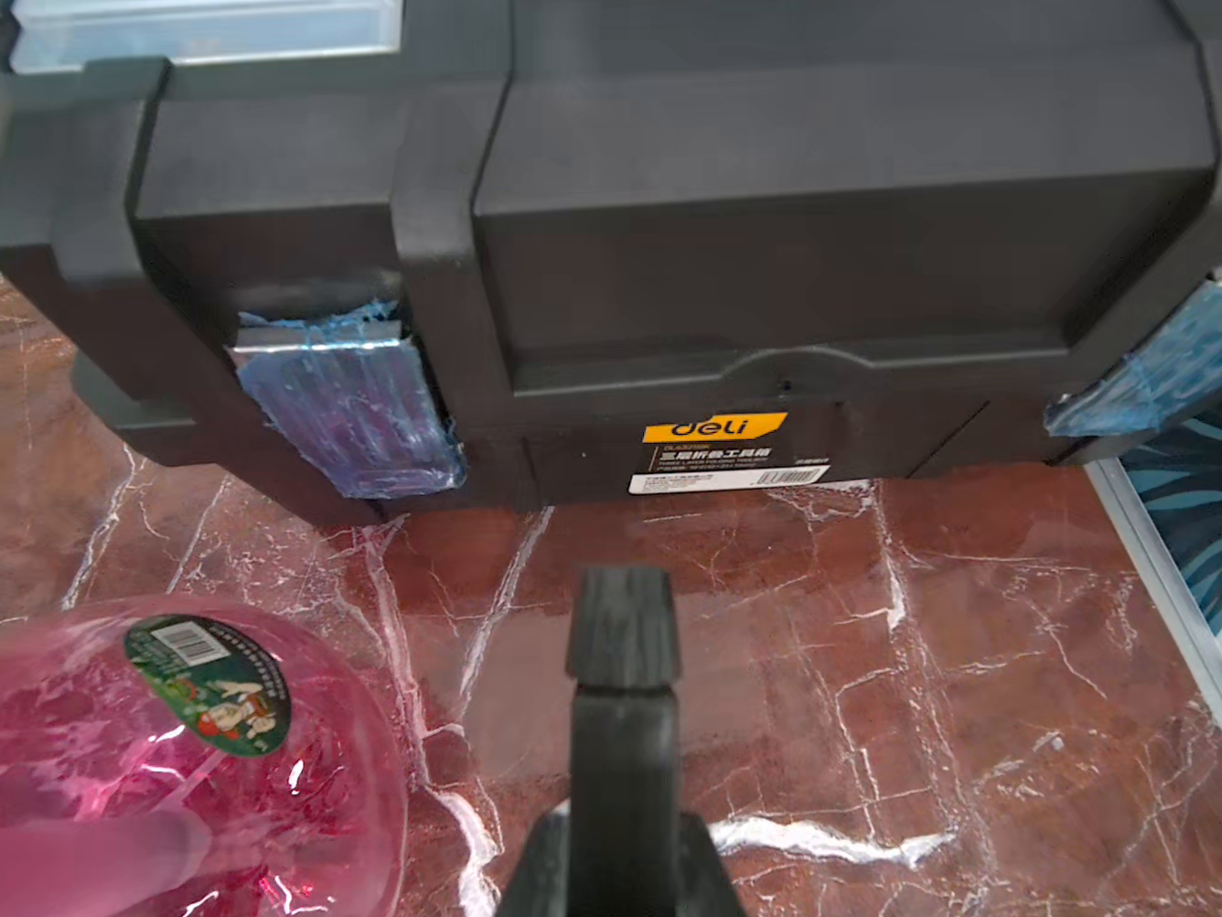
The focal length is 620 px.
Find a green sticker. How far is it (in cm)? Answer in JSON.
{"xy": [208, 684], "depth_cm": 15.1}
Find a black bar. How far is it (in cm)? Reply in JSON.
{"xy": [622, 637], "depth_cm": 7.9}
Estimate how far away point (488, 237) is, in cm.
13.6
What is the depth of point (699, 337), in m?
0.173
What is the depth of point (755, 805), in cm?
24.2
